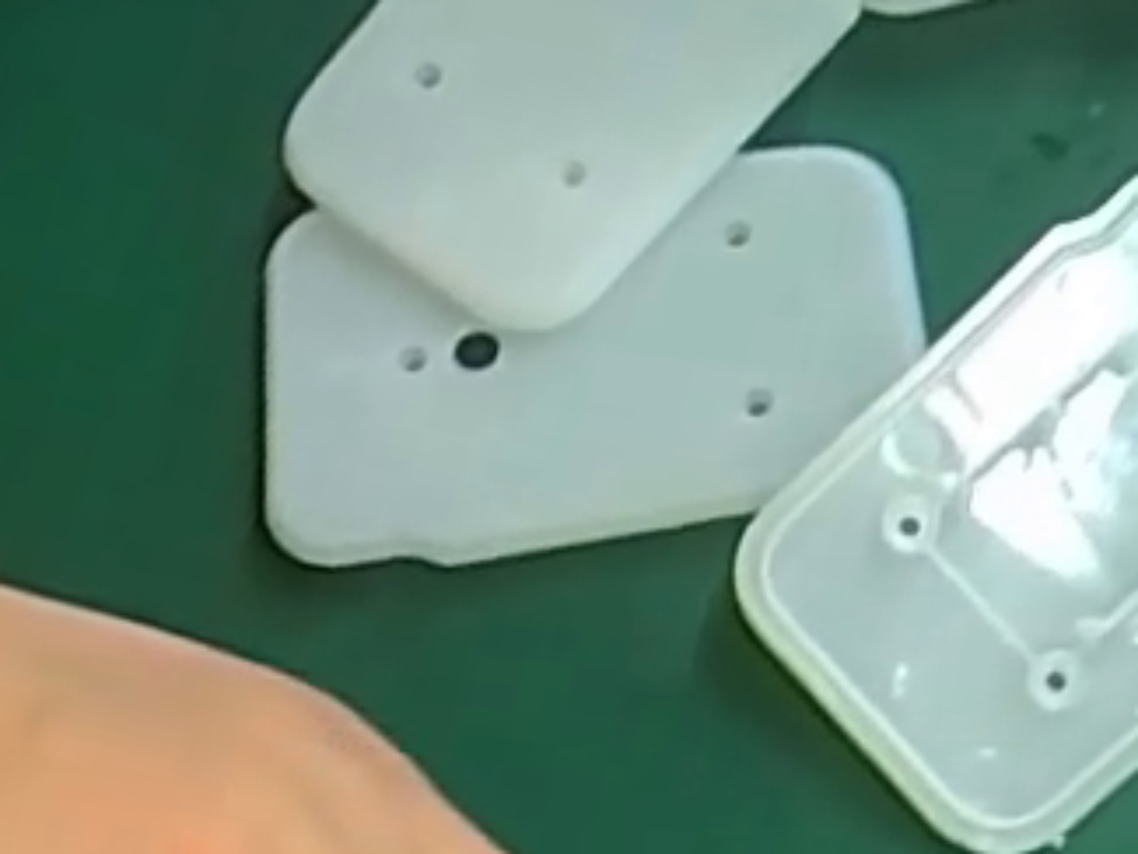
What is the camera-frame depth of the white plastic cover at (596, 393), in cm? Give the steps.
Opposite edges: (266, 406), (923, 316)
True size across the view ≈ 6.9 cm
Size in the image = √((923 − 266)² + (406 − 316)²) = 663 px
Focal length ≈ 2020 px
Distance from the camera = focal length × true size ÷ size in the image = 2020 × 6.9 ÷ 663 = 21.0 cm
